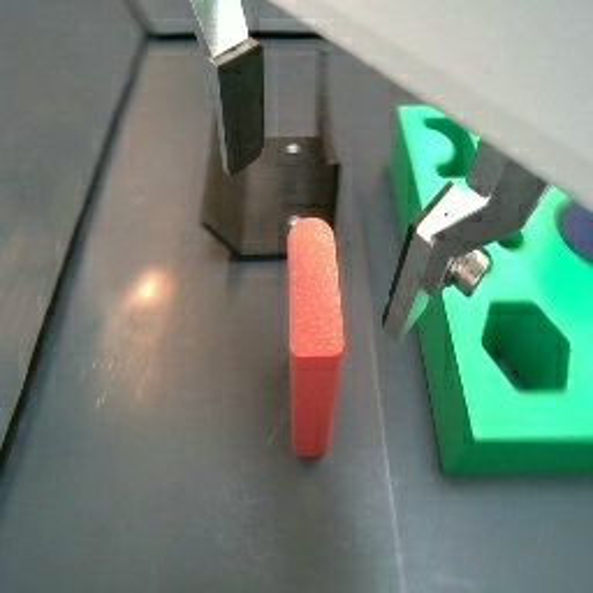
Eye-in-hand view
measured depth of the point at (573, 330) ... 22.0 cm
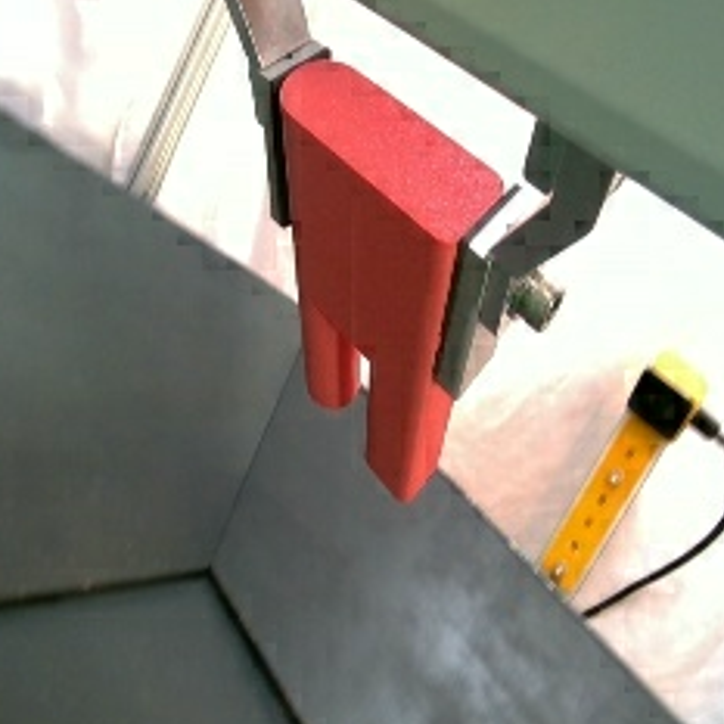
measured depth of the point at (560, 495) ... 49.7 cm
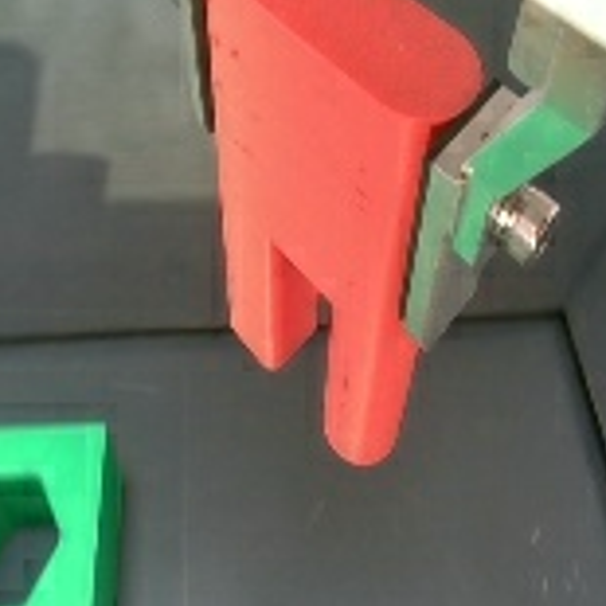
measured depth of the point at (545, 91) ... 9.3 cm
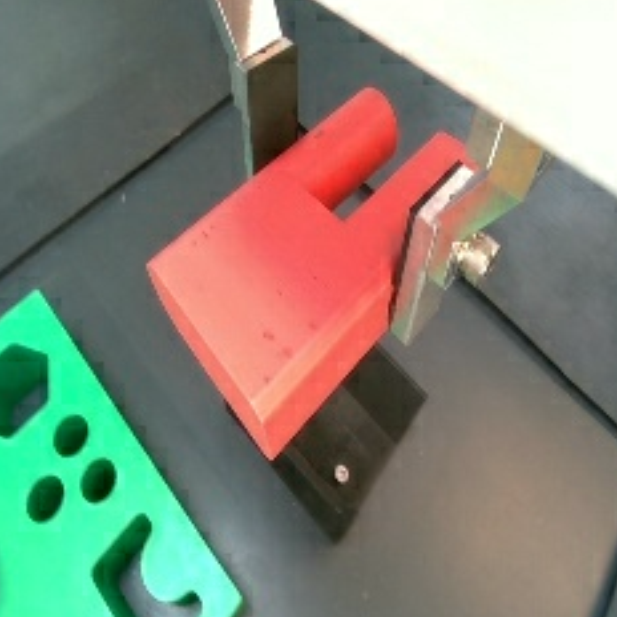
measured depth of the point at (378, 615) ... 29.1 cm
